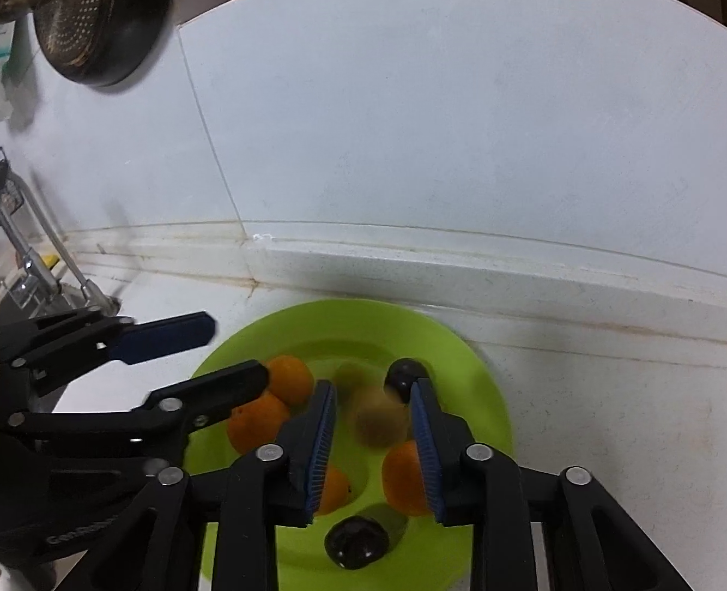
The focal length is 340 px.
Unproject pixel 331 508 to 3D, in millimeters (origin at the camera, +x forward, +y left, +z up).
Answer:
(148, 17, -110)

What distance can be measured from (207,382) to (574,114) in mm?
224

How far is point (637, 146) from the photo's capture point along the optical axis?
0.134 metres

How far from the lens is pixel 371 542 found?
0.414ft

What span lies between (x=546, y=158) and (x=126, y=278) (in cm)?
48.9

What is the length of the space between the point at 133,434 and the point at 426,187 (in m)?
0.207

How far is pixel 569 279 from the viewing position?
20.5cm

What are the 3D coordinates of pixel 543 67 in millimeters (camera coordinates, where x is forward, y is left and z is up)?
(129, -94, 122)

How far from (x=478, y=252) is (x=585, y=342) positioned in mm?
111

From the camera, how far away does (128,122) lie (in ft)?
0.763

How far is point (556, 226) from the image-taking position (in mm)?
196

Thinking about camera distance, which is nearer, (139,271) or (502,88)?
(502,88)

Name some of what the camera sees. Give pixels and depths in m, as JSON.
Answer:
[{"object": "blurred tan fruit", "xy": [380, 420], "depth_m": 0.194}]

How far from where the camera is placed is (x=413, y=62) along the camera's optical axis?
15.3 centimetres

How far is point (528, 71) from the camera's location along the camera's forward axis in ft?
0.441

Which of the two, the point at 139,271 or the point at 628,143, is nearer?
the point at 628,143

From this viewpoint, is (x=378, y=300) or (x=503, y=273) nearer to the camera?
(x=503, y=273)

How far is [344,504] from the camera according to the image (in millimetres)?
152
